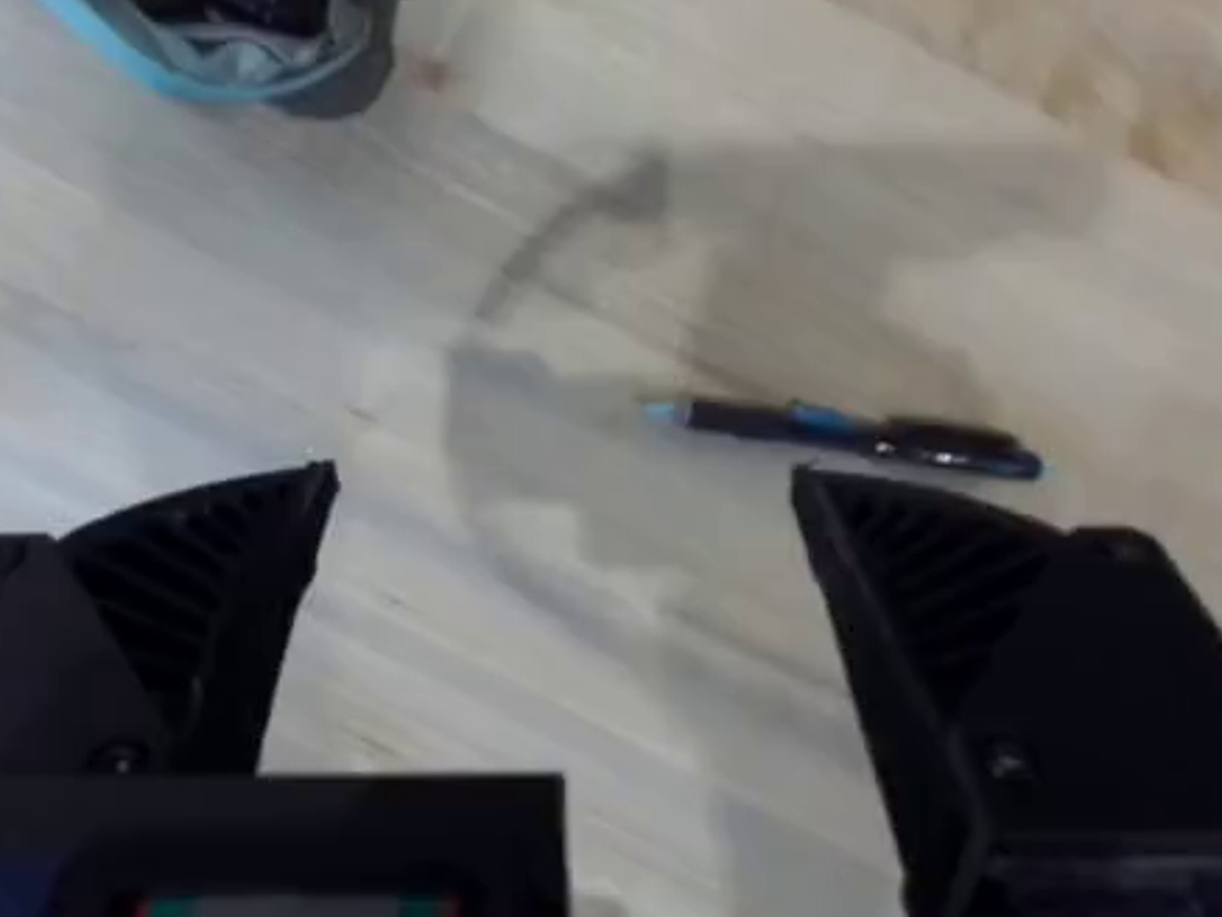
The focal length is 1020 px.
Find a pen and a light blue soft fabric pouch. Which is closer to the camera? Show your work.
Pen: at (896, 440), depth ~ 37.0 cm
Light blue soft fabric pouch: at (219, 62), depth ~ 31.2 cm
Depths: 31.2 < 37.0
Answer: light blue soft fabric pouch
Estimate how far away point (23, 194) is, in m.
0.386
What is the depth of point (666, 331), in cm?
37.9
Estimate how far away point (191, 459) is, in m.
0.402
